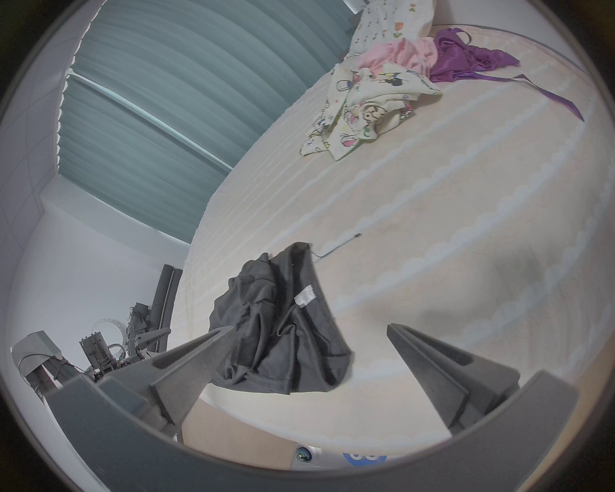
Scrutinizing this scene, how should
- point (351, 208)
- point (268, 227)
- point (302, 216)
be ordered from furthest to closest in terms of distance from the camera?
1. point (268, 227)
2. point (302, 216)
3. point (351, 208)

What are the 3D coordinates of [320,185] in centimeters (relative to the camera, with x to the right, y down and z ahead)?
(2.5, -11.2, 29.4)

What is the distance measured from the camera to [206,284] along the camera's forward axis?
0.526m

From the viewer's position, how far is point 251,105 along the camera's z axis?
109.6 cm

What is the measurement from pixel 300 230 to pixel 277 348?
0.605ft

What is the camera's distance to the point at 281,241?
0.998ft

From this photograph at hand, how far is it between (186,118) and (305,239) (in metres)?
1.735

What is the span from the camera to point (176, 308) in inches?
30.74

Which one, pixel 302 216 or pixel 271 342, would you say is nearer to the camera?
pixel 271 342

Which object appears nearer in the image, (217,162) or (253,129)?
(253,129)

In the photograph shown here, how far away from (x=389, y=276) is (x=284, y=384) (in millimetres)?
171

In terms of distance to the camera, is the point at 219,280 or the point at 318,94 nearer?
the point at 219,280

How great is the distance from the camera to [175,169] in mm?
1392

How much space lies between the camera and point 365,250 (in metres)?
0.186

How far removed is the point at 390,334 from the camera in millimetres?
84

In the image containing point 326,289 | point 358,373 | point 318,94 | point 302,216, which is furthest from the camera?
point 318,94

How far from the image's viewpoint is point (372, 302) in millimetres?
157

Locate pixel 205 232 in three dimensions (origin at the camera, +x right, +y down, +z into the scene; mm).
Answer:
(-615, -85, 906)

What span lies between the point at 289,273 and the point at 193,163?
1863mm

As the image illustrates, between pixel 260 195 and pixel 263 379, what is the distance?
45.5cm

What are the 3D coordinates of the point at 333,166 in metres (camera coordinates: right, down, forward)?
(0.050, -0.149, 0.291)

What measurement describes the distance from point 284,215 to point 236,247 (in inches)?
8.03

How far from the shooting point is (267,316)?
0.205 meters
